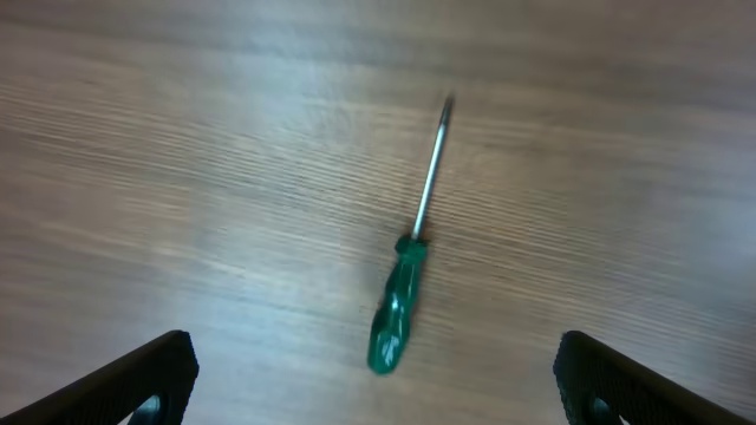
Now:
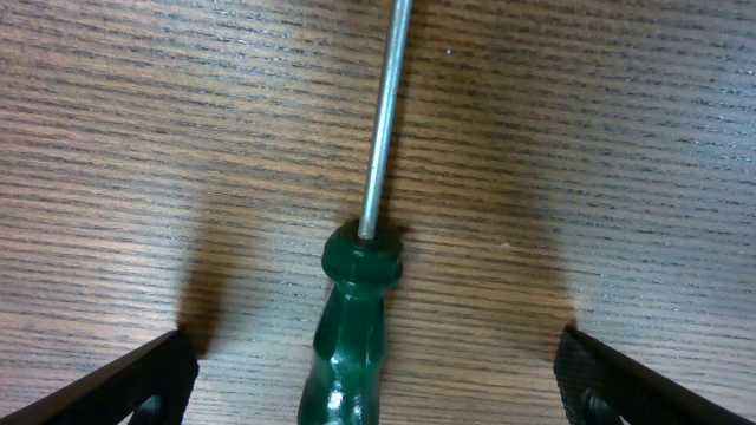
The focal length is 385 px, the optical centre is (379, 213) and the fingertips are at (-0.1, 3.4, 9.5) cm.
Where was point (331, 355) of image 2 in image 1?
[395, 294]
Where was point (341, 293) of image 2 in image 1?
[401, 261]
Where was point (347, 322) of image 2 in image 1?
[404, 278]
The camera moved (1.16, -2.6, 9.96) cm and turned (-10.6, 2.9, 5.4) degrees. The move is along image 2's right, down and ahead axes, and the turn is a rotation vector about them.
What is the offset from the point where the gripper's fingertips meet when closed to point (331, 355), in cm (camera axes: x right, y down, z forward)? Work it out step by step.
Same point in image 1: (395, 294)
Lens distortion: small
Without the rotation = (395, 294) rotated by (10.6, -2.9, -5.4) degrees = (379, 221)
Parallax in y = 221 − 355 = -134 px
Pixels from centre = 221 − 213 = 8 px
Depth = (focal length × move down − pixels from centre × move ahead) / parallax = (385 × (-2.6) − 8 × 9.96) / (-134) = (-1001 − 79.68) / (-134) = -1080.68 / (-134) = 8.1 cm
Right of the camera = (x − centre x) × depth / focal length = (331 − 379) × 8.1 / 385 = -1.0 cm
Down from the camera = (y − centre y) × depth / focal length = (355 − 213) × 8.1 / 385 = 3.0 cm
From the fingertips = (right, down, depth) − fingertips = (-1.0, 3.0, 8.1) − (-0.1, 3.4, 9.5) = (-0.9, -0.4, -1.4) cm
Between the fingers? yes
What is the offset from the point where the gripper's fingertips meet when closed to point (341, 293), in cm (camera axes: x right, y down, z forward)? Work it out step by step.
Same point in image 1: (401, 261)
Lens distortion: small
Without the rotation = (401, 261) rotated by (10.6, -2.9, -5.4) degrees = (382, 188)
Parallax in y = 188 − 293 = -105 px
Pixels from centre = 188 − 213 = -25 px
Depth = (focal length × move down − pixels from centre × move ahead) / parallax = (385 × (-2.6) − (-25) × 9.96) / (-105) = (-1001 − (-249)) / (-105) = -752 / (-105) = 7.2 cm
Right of the camera = (x − centre x) × depth / focal length = (341 − 379) × 7.2 / 385 = -0.7 cm
Down from the camera = (y − centre y) × depth / focal length = (293 − 213) × 7.2 / 385 = 1.5 cm
From the fingertips = (right, down, depth) − fingertips = (-0.7, 1.5, 7.2) − (-0.1, 3.4, 9.5) = (-0.6, -1.9, -2.3) cm
Between the fingers? no
